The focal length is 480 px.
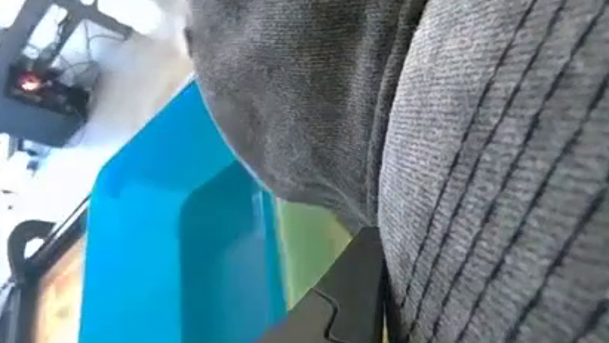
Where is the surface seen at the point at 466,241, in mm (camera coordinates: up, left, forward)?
(-10, -22, 65)

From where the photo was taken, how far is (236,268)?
1.080 feet

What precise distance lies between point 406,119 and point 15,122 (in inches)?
129.71

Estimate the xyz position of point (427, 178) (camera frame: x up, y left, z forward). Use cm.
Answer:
(-0.1, -2.0, 7.6)

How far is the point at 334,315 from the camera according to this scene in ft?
0.219

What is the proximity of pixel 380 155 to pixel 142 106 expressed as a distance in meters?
2.685

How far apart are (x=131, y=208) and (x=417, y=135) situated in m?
0.323

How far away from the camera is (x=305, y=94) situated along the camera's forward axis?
118mm

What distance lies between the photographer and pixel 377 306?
2.75 inches

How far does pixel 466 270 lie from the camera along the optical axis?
64 mm

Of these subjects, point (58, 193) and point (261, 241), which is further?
point (58, 193)

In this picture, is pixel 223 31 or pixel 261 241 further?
pixel 261 241

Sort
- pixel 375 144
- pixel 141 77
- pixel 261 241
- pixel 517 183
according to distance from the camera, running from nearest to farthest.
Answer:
pixel 517 183, pixel 375 144, pixel 261 241, pixel 141 77

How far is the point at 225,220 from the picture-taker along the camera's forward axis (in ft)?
1.156

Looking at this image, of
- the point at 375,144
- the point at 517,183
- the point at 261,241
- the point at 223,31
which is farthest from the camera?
the point at 261,241

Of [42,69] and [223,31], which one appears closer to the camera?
[223,31]

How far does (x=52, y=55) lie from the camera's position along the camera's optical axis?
9.998 ft

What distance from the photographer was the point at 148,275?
360 millimetres

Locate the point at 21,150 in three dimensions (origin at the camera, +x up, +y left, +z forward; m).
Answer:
(0.129, 1.756, 3.205)

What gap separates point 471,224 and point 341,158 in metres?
0.055

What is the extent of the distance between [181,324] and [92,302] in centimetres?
6.1

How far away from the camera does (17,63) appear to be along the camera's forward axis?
292.0 cm

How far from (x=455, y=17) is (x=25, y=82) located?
332.5 centimetres
